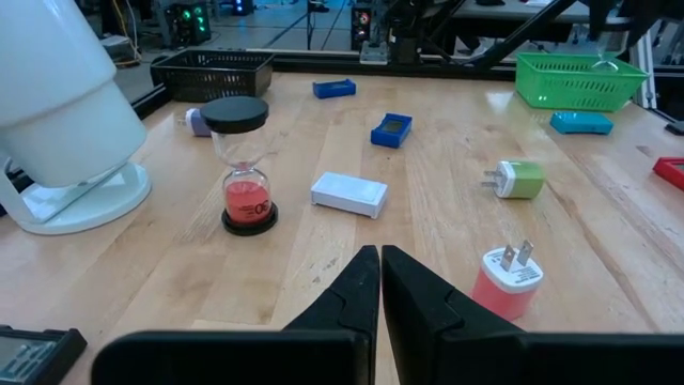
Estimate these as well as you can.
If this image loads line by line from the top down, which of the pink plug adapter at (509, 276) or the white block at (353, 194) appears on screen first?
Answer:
the white block
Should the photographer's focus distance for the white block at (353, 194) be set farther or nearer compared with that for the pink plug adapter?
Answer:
farther
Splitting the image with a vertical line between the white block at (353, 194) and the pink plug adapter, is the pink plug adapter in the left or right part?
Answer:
right
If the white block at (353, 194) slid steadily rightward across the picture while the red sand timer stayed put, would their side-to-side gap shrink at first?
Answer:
no
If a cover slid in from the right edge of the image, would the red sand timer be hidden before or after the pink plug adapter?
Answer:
after
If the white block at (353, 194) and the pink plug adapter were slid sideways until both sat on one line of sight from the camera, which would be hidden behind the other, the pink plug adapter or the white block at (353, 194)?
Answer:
the white block
